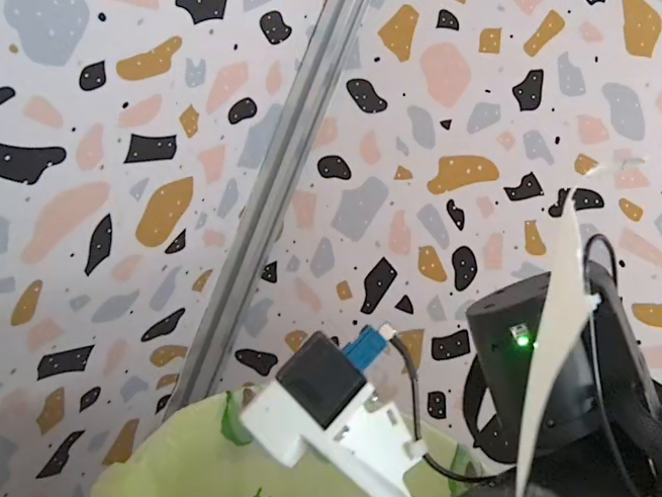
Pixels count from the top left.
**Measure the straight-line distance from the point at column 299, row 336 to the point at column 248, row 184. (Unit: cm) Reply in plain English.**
Close to 16.0 cm.

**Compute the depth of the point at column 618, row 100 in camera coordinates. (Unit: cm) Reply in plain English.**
Approximately 60.1 cm.

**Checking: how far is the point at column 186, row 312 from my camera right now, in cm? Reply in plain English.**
The depth is 78.7 cm.

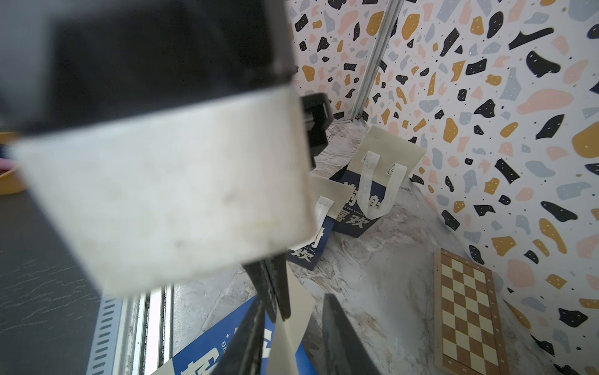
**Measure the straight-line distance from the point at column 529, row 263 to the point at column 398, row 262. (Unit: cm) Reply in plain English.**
Close to 26.8 cm.

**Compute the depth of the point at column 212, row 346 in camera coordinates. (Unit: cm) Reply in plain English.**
Approximately 34.6 cm.

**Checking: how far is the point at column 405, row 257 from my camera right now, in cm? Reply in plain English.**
The depth is 53.9 cm.

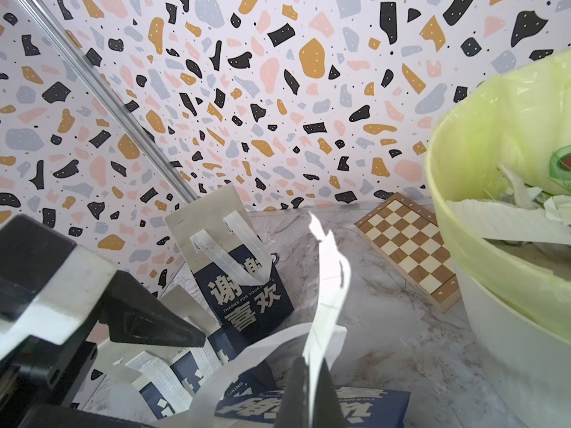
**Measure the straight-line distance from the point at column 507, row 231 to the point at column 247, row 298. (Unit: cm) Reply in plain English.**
Close to 39.2 cm.

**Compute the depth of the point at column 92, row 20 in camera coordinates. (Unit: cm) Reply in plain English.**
Approximately 67.7 cm.

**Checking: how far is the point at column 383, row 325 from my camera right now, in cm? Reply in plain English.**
The depth is 46.6 cm.

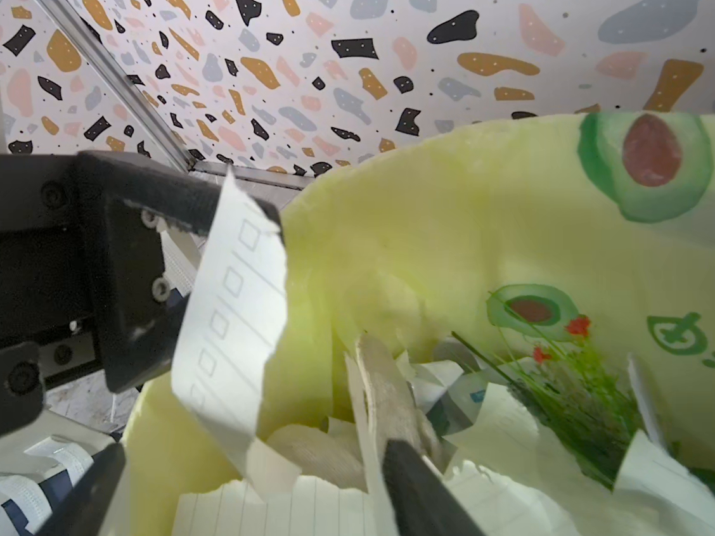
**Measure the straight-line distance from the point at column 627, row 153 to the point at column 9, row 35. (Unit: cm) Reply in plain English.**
Close to 82.8 cm.

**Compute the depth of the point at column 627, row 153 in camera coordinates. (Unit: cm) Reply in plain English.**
Approximately 16.3 cm.

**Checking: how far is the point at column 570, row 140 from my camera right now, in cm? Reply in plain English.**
The depth is 17.1 cm.

